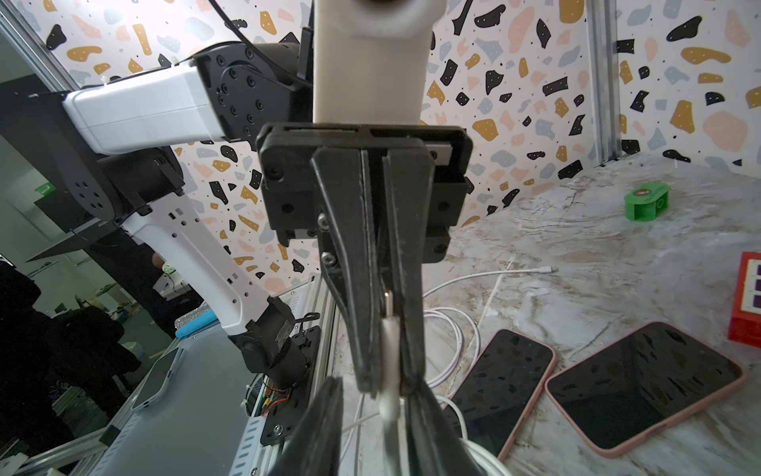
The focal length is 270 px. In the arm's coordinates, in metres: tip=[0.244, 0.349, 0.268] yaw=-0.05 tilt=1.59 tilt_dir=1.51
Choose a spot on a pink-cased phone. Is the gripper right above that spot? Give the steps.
Pink-cased phone: at (608, 453)
Going straight down, the gripper lands: below the picture
Error right in the picture: about 0.120 m
Error up in the picture: about 0.072 m
Picture right, in the arm's axes = (cos(yaw), sin(yaw)) = (cos(-0.05), sin(-0.05)) = (0.999, -0.050)
Picture up, in the arm's axes = (-sin(yaw), cos(yaw)) = (0.050, 0.999)
Move = error right * picture right + error up * picture up = 0.120 * (0.999, -0.050) + 0.072 * (0.050, 0.999) = (0.123, 0.066) m
Goal = tip + move = (0.244, 0.349) + (0.123, 0.066) = (0.367, 0.415) m
Length of the move = sqrt(0.123^2 + 0.066^2) = 0.140 m
Lined up (within 0.02 m)? 0.140 >= 0.02, so no
